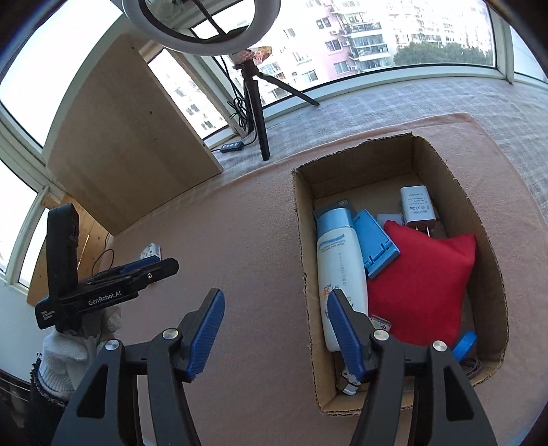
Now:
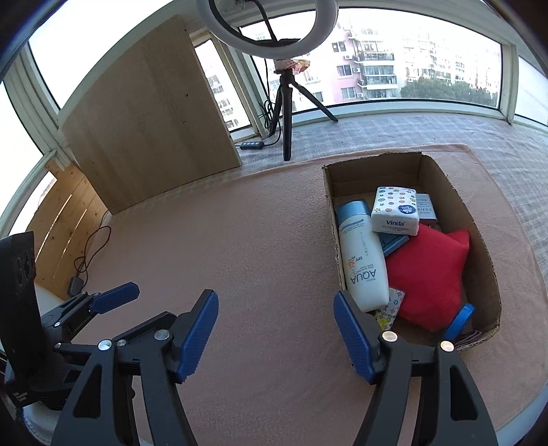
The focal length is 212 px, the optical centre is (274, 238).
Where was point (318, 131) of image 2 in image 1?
[298, 120]
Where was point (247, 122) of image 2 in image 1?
[224, 122]
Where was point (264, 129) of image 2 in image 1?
[240, 128]
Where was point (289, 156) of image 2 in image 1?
[268, 155]
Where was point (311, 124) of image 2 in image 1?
[290, 112]
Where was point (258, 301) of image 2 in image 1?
[242, 325]
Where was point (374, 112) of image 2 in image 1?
[359, 87]
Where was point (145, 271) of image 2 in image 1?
[144, 295]
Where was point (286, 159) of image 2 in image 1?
[265, 158]
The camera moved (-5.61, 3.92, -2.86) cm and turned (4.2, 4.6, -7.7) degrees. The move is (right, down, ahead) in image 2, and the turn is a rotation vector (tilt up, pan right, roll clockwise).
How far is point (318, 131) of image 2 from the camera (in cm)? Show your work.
Same point in image 1: (298, 120)
Lens distortion: too large to triangulate
Depth by eye ≈ 46.9 cm
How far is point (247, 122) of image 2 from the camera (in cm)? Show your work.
Same point in image 1: (224, 122)
Lens distortion: too large to triangulate
Depth by eye ≈ 53.4 cm
